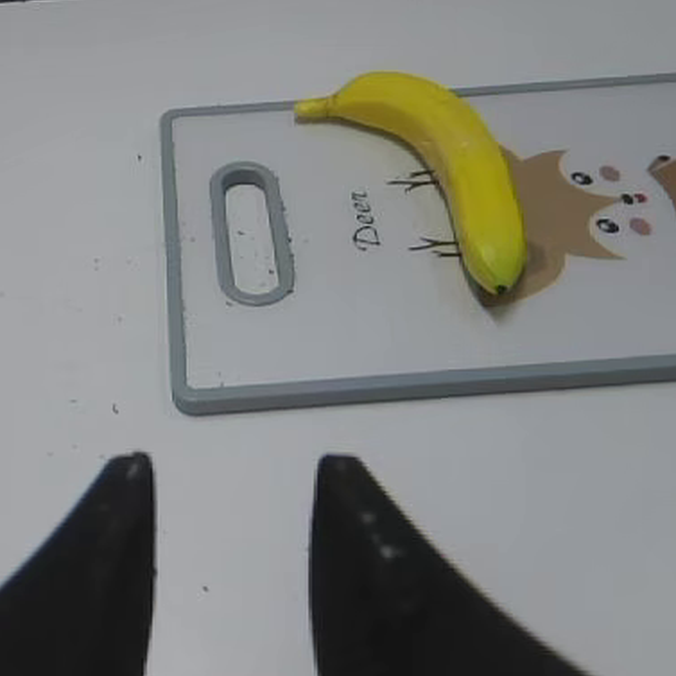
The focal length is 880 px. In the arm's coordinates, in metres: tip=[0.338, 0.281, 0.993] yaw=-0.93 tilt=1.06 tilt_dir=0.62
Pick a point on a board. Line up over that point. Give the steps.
Board: pixel (357, 334)
Spot straight below the gripper: below the image
Offset right in the image ≈ 0.075 m
Offset up in the image ≈ 0.208 m
Image right, in the arm's axes = (cos(yaw), sin(yaw)) = (cos(-0.93), sin(-0.93)) = (0.598, -0.802)
Image up, in the arm's axes = (-sin(yaw), cos(yaw)) = (0.802, 0.598)
Move = offset right × image right + offset up × image up = 0.075 × (0.598, -0.802) + 0.208 × (0.802, 0.598) = (0.212, 0.064) m
New position = tip + move = (0.338, 0.281) + (0.212, 0.064) = (0.550, 0.345) m
Length of the move = √(0.212² + 0.064²) = 0.221 m
Lined up before the move (within 0.02 m)? 0.221 ≥ 0.02, so no
